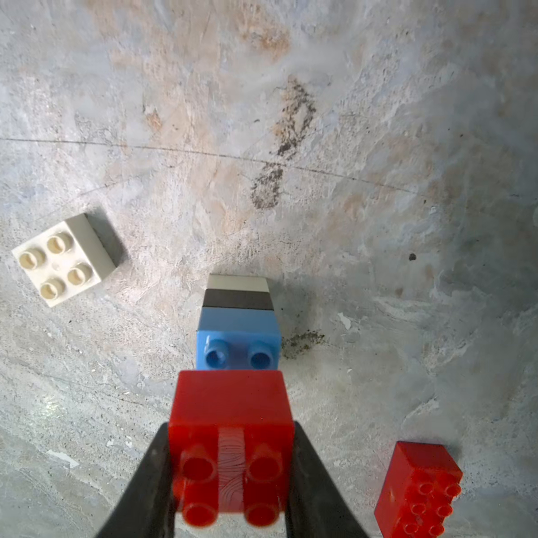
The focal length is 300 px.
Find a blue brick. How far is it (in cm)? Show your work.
Pixel: (239, 340)
Endpoints: (197, 338), (281, 338)
Apparent span = 281 − 197 = 84 px
True span ≈ 3.3 cm
Depth = focal length × true span ÷ apparent span = 300 × 3.3 ÷ 84 = 11.8 cm
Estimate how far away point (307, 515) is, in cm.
6.6
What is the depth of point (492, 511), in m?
0.22
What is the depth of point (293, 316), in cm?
17.5
